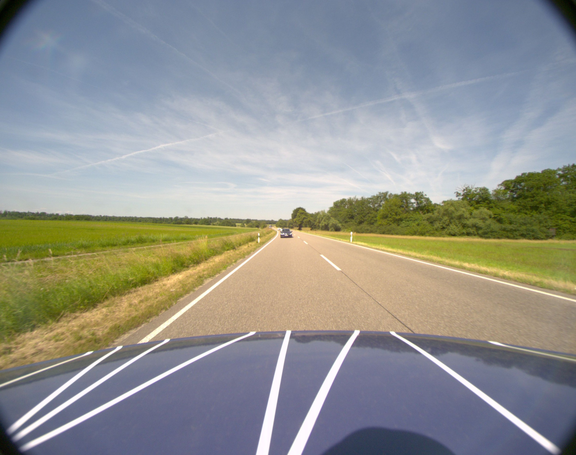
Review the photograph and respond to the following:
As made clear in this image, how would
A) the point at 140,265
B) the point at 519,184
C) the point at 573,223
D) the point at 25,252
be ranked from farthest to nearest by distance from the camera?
the point at 519,184 → the point at 573,223 → the point at 25,252 → the point at 140,265

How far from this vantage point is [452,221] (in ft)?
236

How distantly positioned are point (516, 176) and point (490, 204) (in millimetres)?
15764

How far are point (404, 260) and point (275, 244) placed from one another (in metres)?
12.1

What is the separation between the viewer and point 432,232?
70.8 metres

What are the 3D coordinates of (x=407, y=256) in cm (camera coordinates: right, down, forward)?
(660, 147, 1125)

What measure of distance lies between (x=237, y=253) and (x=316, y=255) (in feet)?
17.7

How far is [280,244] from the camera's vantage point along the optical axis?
66.8 feet

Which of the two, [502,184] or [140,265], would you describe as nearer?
[140,265]

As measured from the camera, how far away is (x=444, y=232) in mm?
70821

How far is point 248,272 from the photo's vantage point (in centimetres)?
789

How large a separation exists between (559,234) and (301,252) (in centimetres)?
9396

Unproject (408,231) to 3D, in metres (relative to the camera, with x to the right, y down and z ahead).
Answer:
(44.37, 0.69, 75.33)

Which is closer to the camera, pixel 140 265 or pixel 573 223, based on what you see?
pixel 140 265

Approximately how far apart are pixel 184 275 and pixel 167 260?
0.96 meters

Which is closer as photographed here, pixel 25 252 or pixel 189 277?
pixel 189 277

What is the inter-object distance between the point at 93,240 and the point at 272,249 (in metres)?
12.6

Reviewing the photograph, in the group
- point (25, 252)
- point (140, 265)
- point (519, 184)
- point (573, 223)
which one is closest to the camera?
point (140, 265)

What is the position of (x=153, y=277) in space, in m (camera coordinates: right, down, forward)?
(-4.50, 1.59, 6.71)

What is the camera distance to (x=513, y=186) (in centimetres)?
7679

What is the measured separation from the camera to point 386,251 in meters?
13.4

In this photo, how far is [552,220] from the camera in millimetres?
61741

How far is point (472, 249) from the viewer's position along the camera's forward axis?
2362 cm
